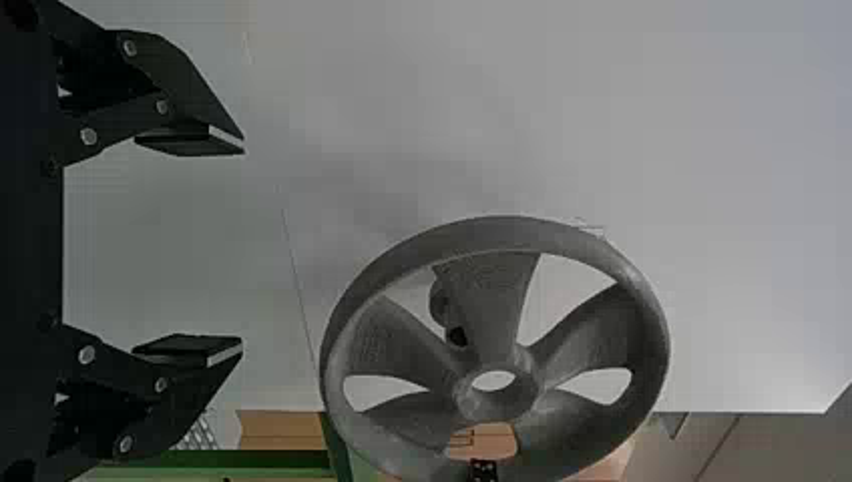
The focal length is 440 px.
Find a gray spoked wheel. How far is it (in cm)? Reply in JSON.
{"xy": [607, 338], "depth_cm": 36.6}
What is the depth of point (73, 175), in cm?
46.0
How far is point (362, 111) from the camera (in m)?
0.419
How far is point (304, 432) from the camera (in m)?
1.390
